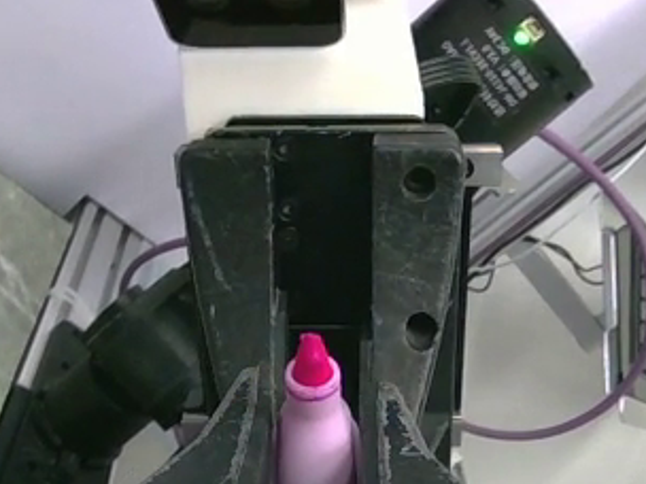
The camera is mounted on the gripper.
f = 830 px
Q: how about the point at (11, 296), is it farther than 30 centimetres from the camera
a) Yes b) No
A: a
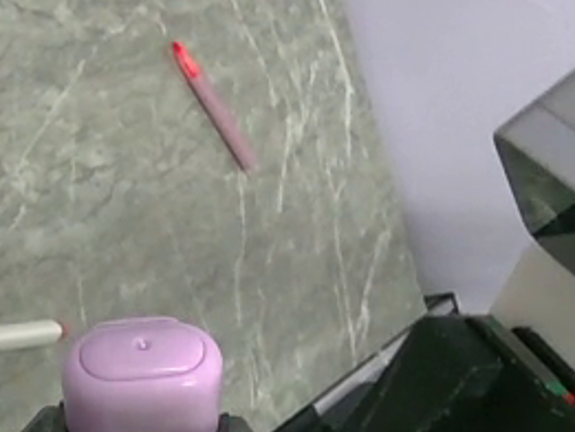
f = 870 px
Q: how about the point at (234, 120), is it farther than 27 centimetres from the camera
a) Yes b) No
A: a
